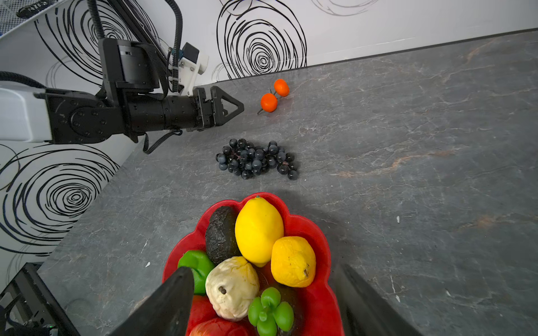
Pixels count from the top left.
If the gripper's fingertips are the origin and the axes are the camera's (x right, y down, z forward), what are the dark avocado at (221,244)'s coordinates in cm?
(-6.1, 5.2, 17.3)
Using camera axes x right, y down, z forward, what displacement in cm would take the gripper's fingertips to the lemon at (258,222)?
(-0.7, 1.7, 15.3)
